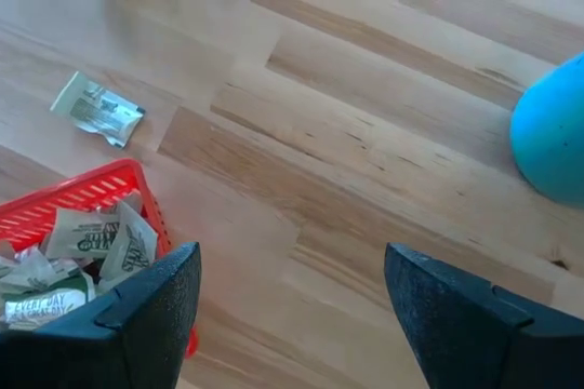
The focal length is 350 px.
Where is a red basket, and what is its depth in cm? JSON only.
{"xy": [18, 222], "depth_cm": 21.5}
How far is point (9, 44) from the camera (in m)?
0.272
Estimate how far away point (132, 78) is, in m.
0.265
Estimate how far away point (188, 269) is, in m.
0.091
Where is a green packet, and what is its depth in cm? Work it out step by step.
Location: (34, 308)
Opposite edges: (5, 315), (94, 290)
Apparent size = sqrt((94 - 5)^2 + (315 - 290)^2) = 92 px
True size ≈ 5.1 cm
Depth = focal length * true size / apparent size = 350 * 5.1 / 92 = 19.4 cm
